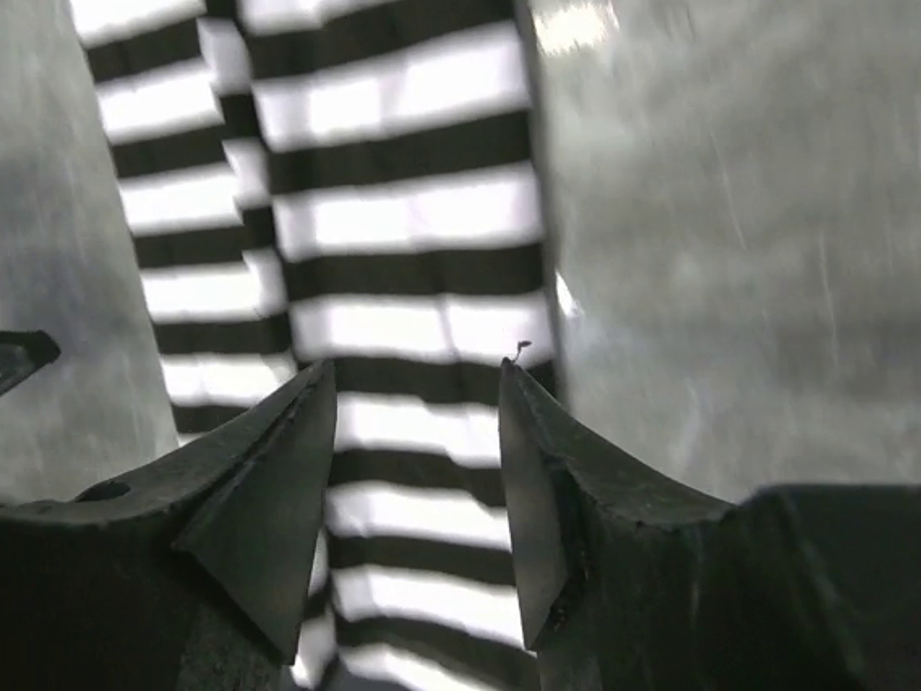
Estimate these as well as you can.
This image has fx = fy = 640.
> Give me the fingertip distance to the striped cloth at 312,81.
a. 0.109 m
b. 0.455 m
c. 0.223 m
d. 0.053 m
a. 0.109 m
